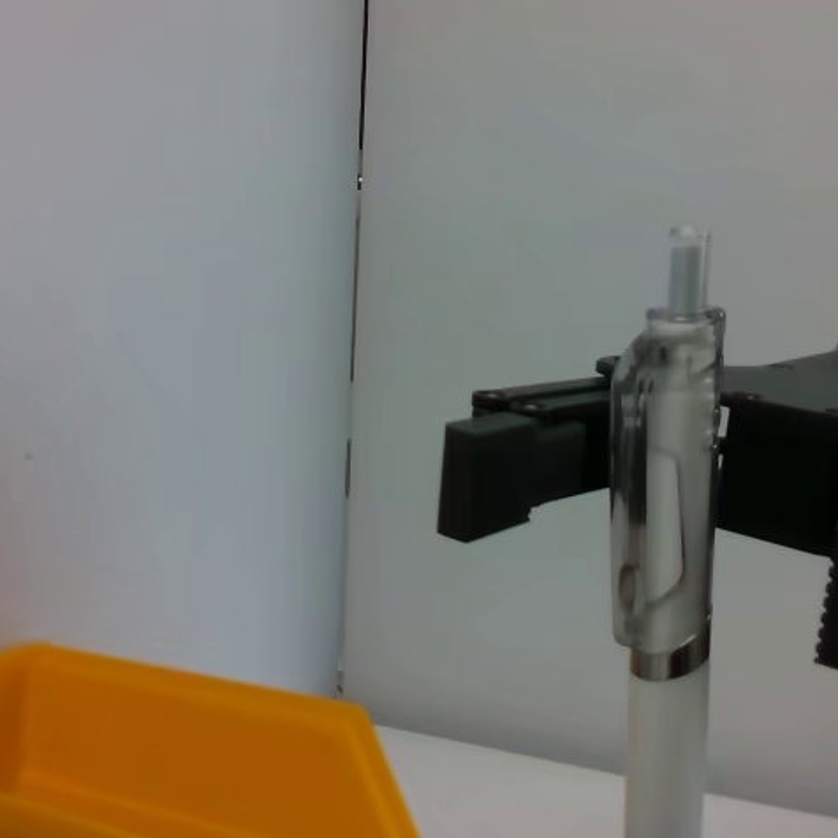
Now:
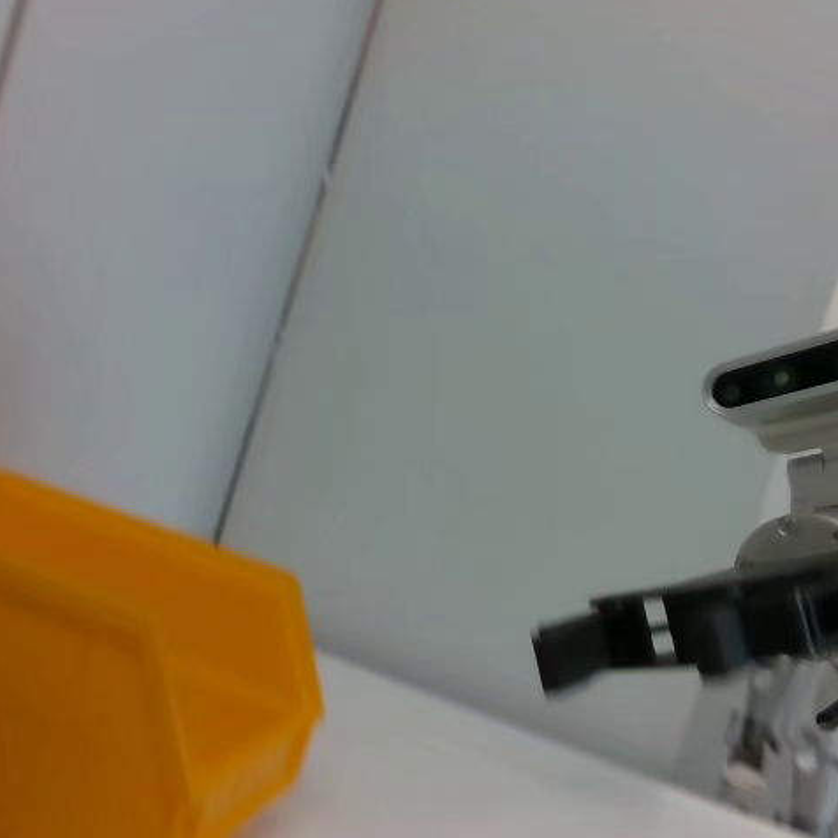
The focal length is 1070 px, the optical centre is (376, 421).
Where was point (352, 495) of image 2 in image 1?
[471, 557]
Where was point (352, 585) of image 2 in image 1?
[496, 658]
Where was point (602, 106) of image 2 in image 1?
[641, 51]
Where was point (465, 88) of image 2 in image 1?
[483, 79]
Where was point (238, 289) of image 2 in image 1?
[285, 366]
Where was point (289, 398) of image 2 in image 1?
[378, 466]
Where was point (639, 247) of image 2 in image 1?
[725, 197]
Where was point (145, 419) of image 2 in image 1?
[208, 535]
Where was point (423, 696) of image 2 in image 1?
[601, 775]
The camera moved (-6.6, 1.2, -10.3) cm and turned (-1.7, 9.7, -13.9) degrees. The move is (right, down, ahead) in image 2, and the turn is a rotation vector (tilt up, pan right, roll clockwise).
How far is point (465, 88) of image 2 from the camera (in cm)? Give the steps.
In image 1: (483, 79)
Lens distortion: small
Without the rotation = (483, 79) rotated by (1.7, -9.7, 13.9) degrees = (386, 61)
Shift in x = 386 - 465 = -79 px
Pixels from centre = 386 - 376 = 10 px
Depth = (focal length * move right - pixels from centre * move ahead) / shift = (1070 * (-6.6) - 10 * (-10.3)) / (-79) = (-7062 - (-103)) / (-79) = -6959 / (-79) = 88.1 cm
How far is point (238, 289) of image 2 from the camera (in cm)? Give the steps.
In image 1: (285, 366)
Lens distortion: small
Without the rotation = (285, 366) rotated by (1.7, -9.7, 13.9) degrees = (120, 289)
Shift in x = 120 - 238 = -118 px
Pixels from centre = 120 - 376 = -256 px
Depth = (focal length * move right - pixels from centre * move ahead) / shift = (1070 * (-6.6) - (-256) * (-10.3)) / (-118) = (-7062 - 2636.8) / (-118) = -9698.8 / (-118) = 82.2 cm
